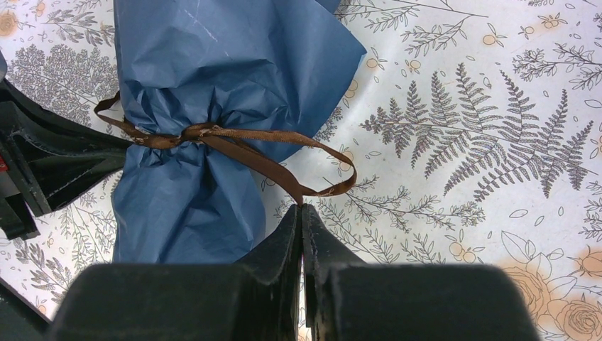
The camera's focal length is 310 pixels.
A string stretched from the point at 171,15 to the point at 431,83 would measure 187 millimetres.
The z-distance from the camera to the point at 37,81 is 329 millimetres.
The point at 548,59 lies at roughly 221 millimetres from the camera.
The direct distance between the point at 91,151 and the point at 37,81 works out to 178 millimetres.
